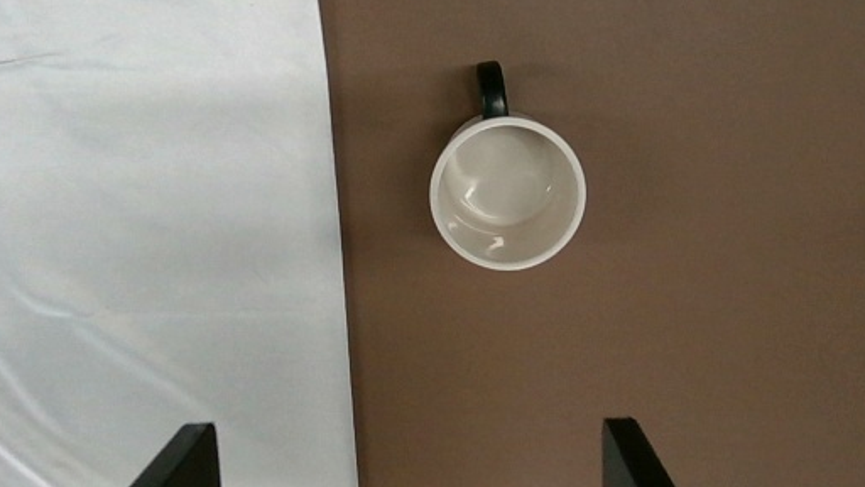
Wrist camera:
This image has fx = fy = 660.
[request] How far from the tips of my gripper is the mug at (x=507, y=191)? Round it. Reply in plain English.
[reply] 13 inches.
